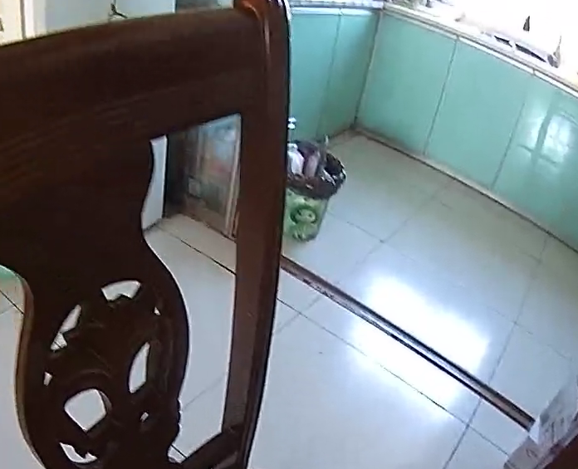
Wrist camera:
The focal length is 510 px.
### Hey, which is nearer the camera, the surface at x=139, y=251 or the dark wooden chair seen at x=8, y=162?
dark wooden chair seen at x=8, y=162

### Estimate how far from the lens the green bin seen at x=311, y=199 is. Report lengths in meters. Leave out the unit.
1.72

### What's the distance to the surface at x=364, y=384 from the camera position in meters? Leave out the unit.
1.33

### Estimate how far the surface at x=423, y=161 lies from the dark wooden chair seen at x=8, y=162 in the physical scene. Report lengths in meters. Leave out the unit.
2.68

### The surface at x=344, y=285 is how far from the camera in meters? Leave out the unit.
1.67

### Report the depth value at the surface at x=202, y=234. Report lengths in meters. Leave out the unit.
1.74

